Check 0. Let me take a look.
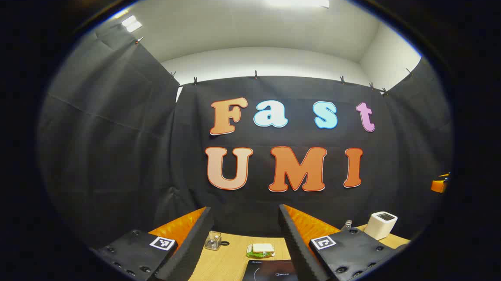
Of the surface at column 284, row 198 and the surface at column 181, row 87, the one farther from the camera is the surface at column 181, row 87.
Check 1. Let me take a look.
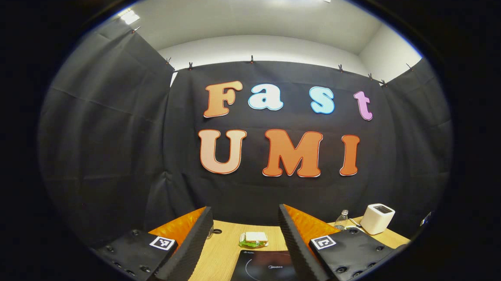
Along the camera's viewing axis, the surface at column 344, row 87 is 0.818 meters out.
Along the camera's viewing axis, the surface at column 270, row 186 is 0.773 meters out.
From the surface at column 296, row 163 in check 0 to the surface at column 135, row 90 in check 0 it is 1.080 meters.
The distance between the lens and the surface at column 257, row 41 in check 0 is 2.215 meters.
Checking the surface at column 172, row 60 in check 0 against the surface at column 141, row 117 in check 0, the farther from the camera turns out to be the surface at column 172, row 60 in check 0.
